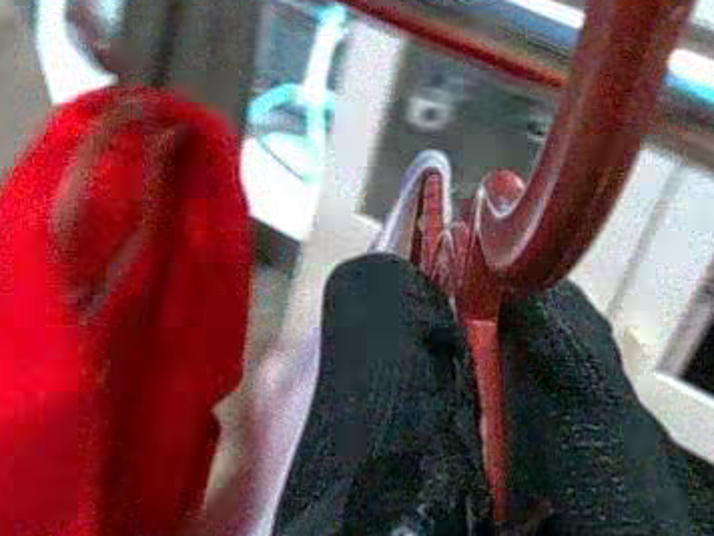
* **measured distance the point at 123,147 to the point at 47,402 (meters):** 0.08
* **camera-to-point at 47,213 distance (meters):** 0.20
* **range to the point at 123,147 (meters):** 0.23
